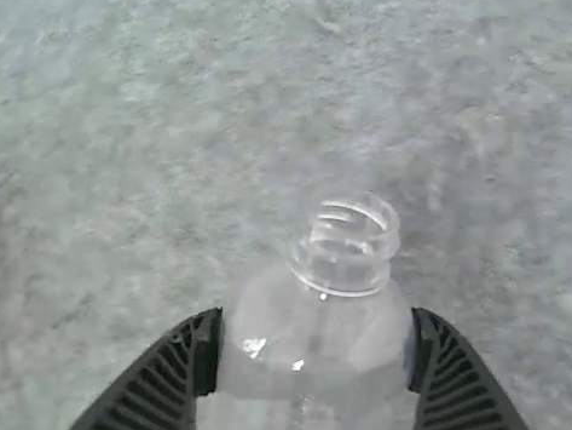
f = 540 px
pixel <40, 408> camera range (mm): 238
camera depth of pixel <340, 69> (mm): 282
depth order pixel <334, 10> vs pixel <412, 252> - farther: pixel <334, 10>
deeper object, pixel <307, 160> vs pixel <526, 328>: pixel <307, 160>
